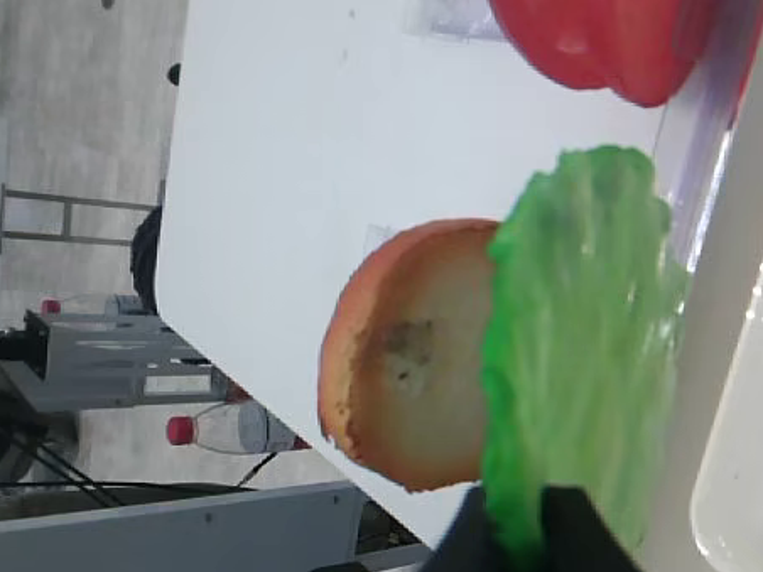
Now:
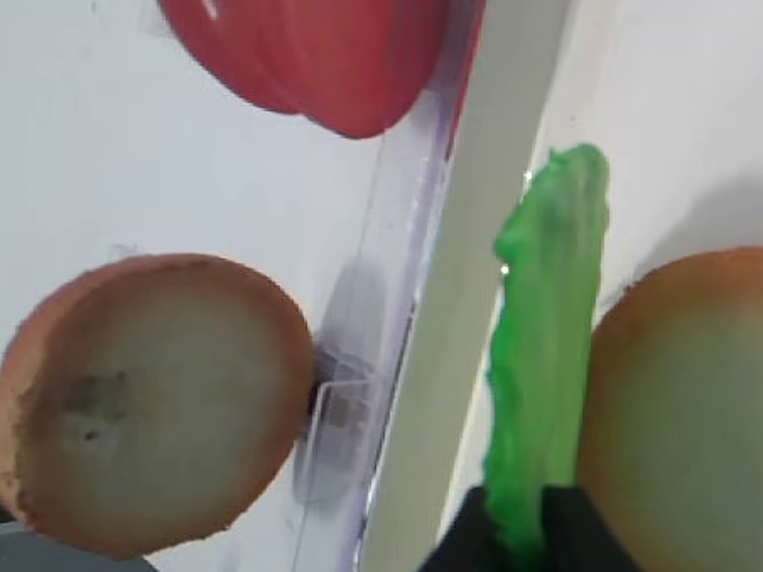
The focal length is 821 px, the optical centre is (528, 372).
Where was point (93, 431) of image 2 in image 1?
[406, 371]
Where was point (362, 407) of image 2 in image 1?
hidden
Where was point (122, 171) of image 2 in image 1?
[379, 161]
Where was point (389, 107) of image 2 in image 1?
[670, 81]
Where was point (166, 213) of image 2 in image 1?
[421, 197]
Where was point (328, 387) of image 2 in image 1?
hidden
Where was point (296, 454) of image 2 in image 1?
hidden
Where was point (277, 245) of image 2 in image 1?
hidden
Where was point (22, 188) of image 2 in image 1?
[282, 180]
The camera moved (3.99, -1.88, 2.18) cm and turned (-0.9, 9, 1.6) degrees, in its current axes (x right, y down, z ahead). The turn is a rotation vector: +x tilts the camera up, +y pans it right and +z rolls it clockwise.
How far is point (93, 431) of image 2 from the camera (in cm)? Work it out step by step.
Match in image 1: (406, 371)
Lens distortion: small
With the camera's turn undone = (406, 371) rotated by (0.9, -9, -1.6) degrees = (270, 363)
Shift in x = 270 - 93 = 177 px
Pixels from centre = 270 - 528 = -258 px
Depth = (focal length * move right - pixels from centre * move ahead) / shift = (821 * 3.99 - (-258) * 2.18) / 177 = (3275.79 - (-562.44)) / 177 = 3838.23 / 177 = 21.7 cm
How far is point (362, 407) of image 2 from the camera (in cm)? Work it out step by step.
Match in image 1: hidden, so can't triangulate
Estimated depth ~ 26.4 cm
